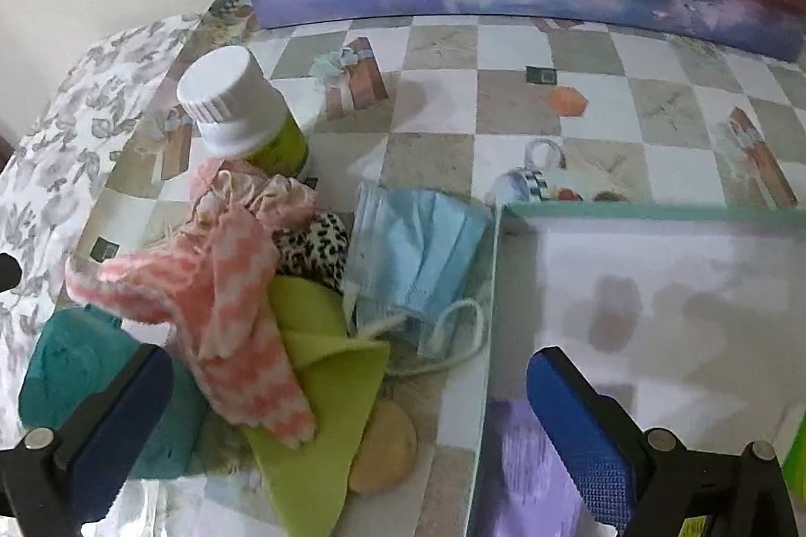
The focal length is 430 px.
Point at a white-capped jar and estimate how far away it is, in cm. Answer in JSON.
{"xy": [243, 120], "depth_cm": 23.2}
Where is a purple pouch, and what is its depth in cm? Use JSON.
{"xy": [529, 508], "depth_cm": 14.4}
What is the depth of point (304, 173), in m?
0.289
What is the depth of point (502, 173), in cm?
25.8
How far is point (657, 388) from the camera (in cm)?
16.6
